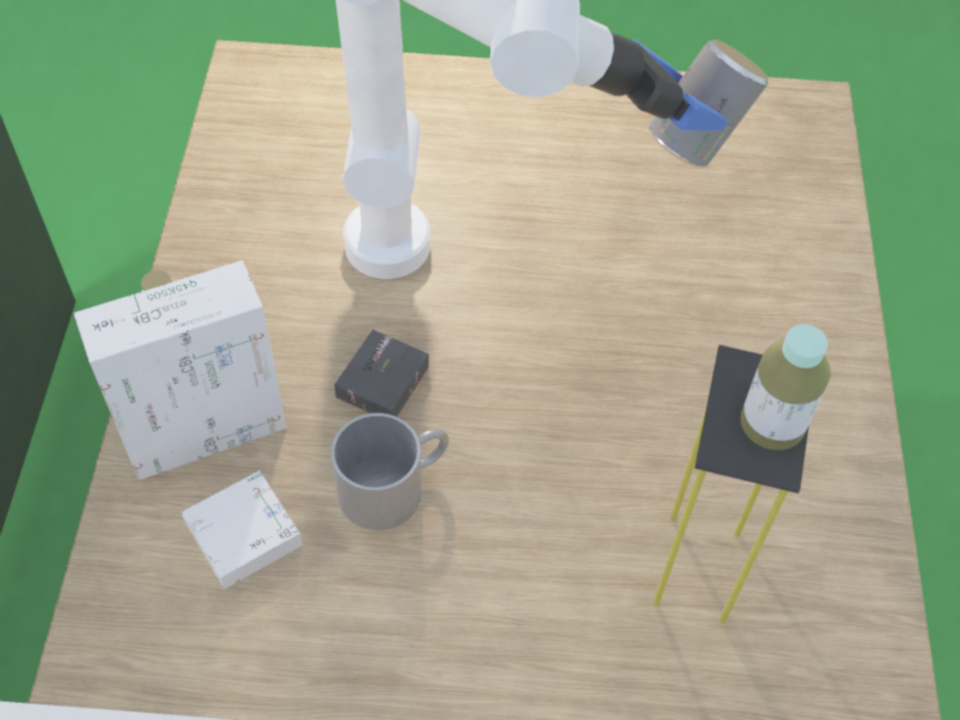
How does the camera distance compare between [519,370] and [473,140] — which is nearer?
[519,370]

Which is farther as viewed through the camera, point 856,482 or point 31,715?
point 856,482

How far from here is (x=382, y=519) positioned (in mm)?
1237

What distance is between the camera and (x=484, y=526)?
1.26 metres

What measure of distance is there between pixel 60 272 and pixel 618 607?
1304 mm

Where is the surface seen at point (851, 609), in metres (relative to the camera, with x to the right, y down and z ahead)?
(0.367, 0.247, 1.220)

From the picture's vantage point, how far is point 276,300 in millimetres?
1419

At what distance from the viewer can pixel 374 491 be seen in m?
1.19

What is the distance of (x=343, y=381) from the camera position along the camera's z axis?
52.19 inches

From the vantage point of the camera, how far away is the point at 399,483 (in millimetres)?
1191

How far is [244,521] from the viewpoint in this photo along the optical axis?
4.028ft

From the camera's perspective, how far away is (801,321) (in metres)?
1.42

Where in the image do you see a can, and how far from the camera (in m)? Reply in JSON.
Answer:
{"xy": [720, 92], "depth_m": 1.213}

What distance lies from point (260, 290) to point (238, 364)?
0.24 m

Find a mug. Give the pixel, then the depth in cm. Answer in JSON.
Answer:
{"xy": [380, 464], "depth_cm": 129.5}

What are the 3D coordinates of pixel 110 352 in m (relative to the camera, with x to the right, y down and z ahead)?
(-0.332, -0.007, 1.110)

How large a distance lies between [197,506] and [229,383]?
0.13 metres

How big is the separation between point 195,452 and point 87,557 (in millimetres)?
149
